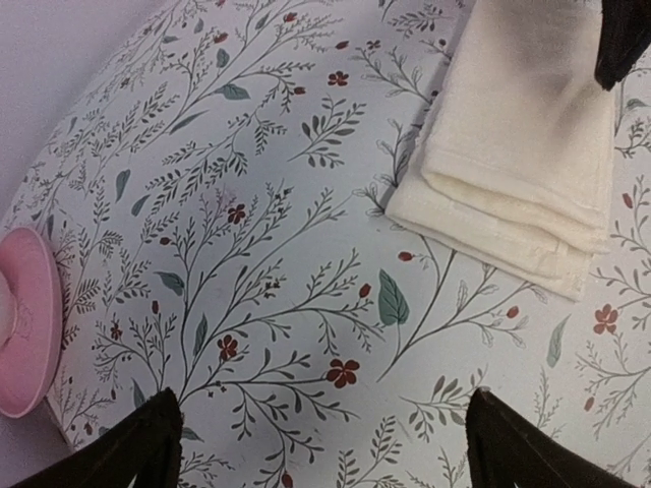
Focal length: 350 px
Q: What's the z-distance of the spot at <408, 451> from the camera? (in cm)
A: It's 16.7cm away.
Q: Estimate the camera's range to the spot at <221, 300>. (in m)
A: Looks like 0.221m.
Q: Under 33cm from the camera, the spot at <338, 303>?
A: yes
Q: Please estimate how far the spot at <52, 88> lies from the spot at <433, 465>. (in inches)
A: Just about 22.0in.
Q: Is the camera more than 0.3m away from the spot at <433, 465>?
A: no
